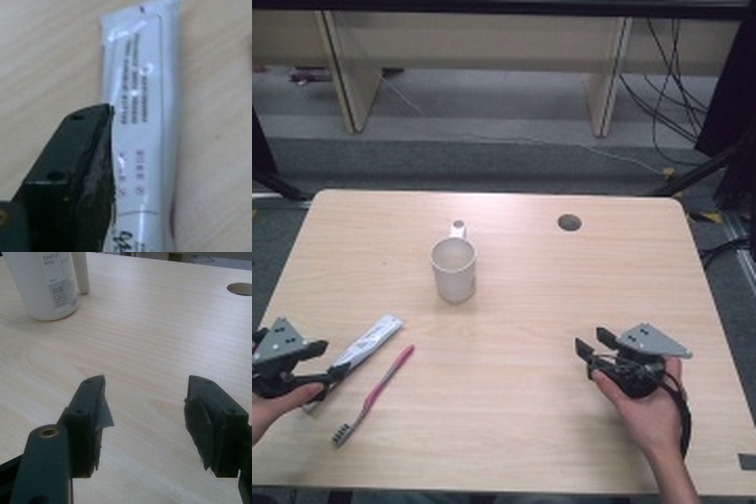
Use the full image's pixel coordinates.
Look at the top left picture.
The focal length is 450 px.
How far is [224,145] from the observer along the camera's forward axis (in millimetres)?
194

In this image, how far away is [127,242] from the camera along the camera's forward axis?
0.150 meters

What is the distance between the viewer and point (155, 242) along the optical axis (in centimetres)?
14.8

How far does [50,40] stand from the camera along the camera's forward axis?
0.237 meters

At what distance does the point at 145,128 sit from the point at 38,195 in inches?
4.16

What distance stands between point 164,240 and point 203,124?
66 mm

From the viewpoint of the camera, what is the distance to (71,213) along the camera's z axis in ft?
0.244

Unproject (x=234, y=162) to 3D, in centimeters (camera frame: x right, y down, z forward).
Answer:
(4.7, 1.5, 18.9)

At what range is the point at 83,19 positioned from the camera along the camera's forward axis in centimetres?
24.2

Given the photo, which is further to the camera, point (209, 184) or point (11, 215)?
point (209, 184)

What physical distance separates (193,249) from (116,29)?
112mm

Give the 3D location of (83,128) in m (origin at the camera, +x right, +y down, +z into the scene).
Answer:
(-0.008, 0.001, 0.093)

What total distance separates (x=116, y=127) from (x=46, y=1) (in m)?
0.107

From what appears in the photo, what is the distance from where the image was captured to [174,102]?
0.618ft

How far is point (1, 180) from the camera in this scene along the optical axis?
0.653 ft

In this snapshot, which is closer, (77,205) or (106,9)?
(77,205)

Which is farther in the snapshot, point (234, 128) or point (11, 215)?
point (234, 128)
